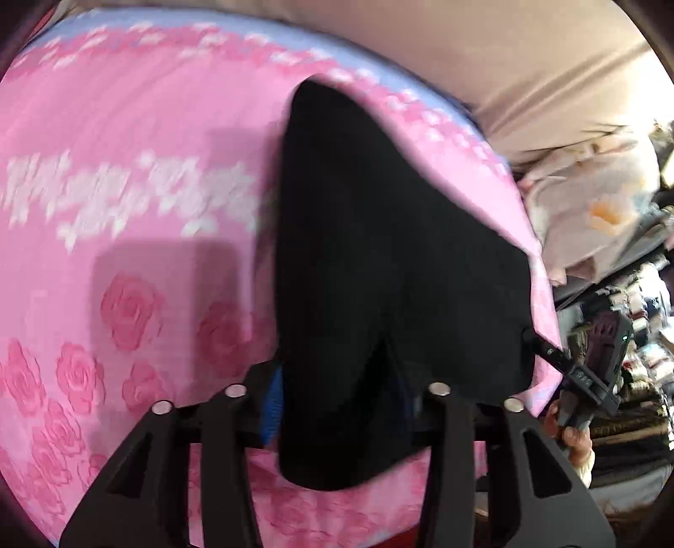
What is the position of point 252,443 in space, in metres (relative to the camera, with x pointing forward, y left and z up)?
(0.063, 0.024, -0.050)

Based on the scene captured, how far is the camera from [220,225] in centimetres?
14.1

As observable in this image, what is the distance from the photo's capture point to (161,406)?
61mm

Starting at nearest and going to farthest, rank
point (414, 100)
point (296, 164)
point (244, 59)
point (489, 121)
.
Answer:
point (296, 164), point (244, 59), point (414, 100), point (489, 121)

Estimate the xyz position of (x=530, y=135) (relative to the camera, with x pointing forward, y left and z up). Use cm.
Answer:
(46.4, -51.6, 36.9)

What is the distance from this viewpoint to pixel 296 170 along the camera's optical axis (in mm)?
156

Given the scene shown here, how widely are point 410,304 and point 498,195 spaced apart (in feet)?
1.478

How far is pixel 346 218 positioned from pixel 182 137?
13.4cm

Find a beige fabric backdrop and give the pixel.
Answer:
(484, 54)

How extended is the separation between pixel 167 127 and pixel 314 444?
0.227m

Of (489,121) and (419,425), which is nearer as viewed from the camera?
(419,425)

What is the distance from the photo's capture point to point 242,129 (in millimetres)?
173

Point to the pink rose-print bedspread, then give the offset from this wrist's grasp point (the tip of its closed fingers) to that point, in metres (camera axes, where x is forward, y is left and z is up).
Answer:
(127, 177), offset (-0.016, 0.130, 0.096)

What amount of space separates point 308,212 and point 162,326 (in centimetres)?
10.2

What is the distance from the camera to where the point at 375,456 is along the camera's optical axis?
116 mm

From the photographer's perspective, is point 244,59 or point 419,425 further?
point 244,59

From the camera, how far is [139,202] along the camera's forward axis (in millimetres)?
117

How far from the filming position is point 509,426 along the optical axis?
0.053m

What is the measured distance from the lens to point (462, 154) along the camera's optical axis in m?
0.412
